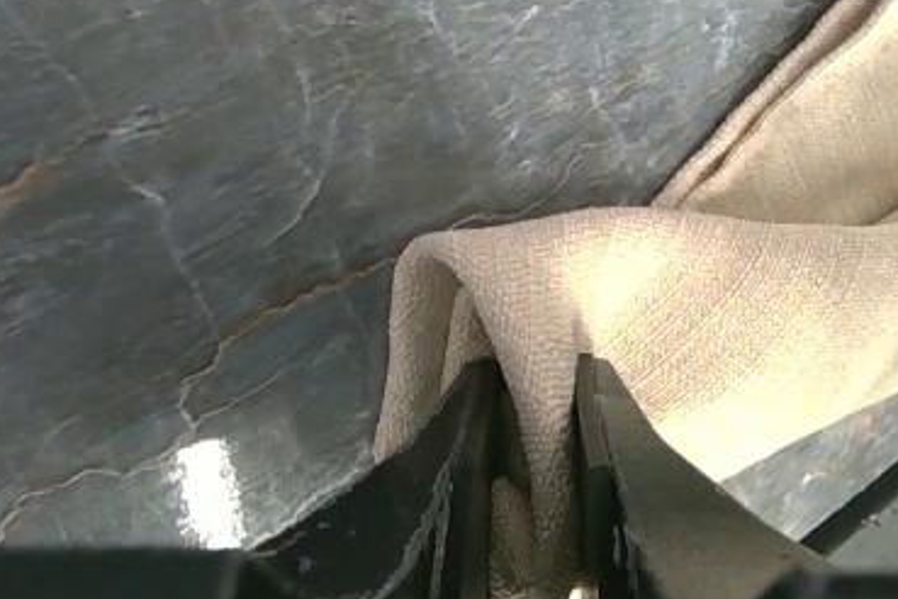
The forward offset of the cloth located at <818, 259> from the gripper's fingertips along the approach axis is 28 mm.
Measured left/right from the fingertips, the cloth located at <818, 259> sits 51 mm to the right.
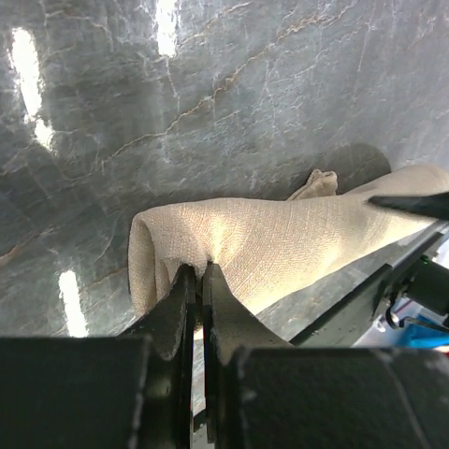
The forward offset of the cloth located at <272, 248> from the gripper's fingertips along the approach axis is 17 mm.
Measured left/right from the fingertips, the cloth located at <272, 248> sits 32 mm to the right.
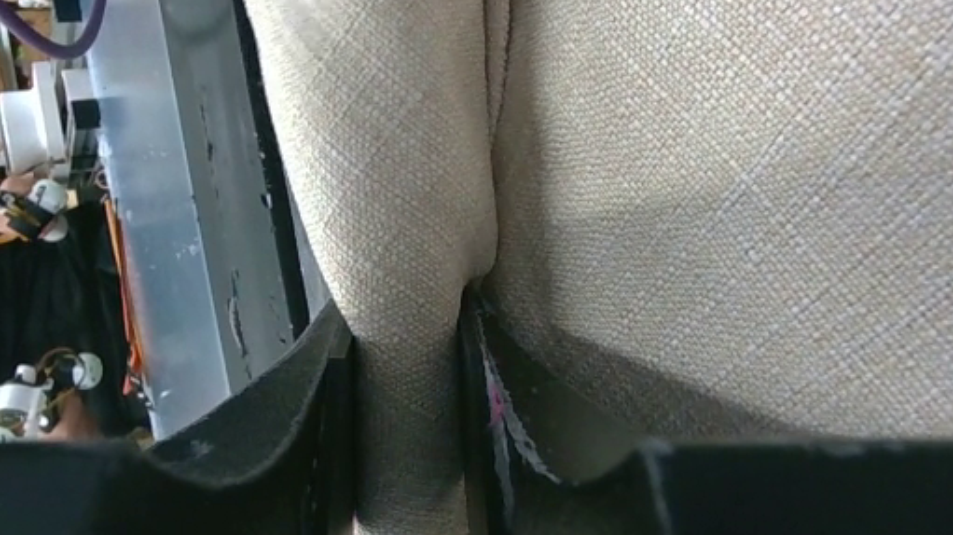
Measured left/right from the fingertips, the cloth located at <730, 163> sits 41 mm to the right.
